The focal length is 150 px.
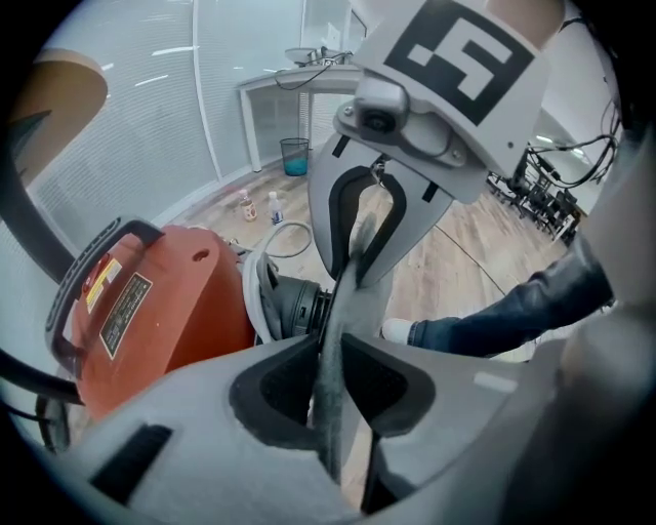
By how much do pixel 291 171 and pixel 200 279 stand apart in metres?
1.30

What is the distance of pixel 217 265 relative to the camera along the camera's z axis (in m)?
0.10

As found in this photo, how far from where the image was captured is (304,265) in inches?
24.60

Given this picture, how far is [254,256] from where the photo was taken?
0.13m

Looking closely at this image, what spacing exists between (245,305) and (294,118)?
6.607 ft

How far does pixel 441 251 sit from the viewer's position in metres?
0.74

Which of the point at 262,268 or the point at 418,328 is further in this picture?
the point at 418,328

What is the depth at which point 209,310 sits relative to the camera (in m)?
0.09

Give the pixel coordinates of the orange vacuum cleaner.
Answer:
(154,308)

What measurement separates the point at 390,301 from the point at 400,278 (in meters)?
0.13

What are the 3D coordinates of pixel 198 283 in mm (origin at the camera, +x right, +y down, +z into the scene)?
(-90, 18, 89)

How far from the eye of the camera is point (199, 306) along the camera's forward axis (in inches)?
3.20

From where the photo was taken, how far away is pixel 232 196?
94.4cm

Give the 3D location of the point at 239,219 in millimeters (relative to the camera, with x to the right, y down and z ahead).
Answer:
(-495, -214, 785)

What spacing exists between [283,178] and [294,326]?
4.141 feet

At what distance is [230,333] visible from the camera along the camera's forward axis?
0.326ft

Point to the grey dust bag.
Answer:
(350, 304)

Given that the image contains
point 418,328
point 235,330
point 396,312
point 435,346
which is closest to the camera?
point 235,330

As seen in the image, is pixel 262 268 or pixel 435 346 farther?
pixel 435 346
